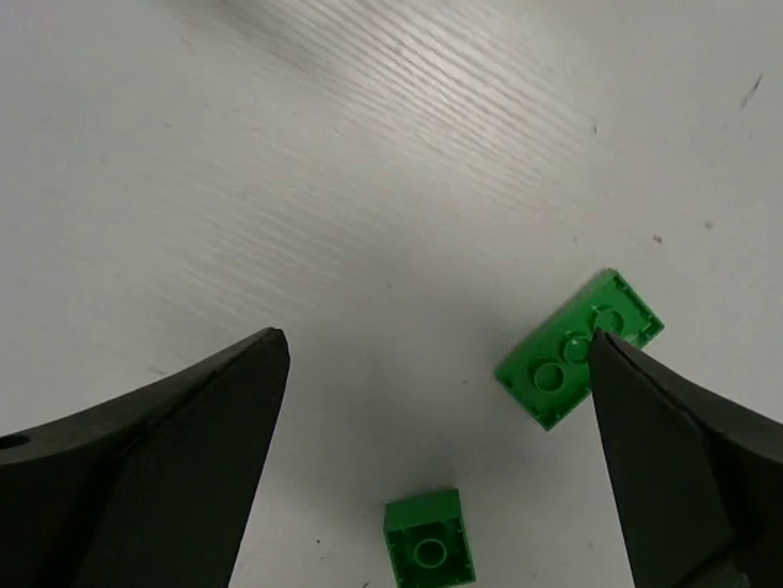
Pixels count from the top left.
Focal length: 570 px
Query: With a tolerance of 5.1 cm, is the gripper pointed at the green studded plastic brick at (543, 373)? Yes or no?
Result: no
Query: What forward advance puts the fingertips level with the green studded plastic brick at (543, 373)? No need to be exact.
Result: Roughly 4 cm ahead of the tips.
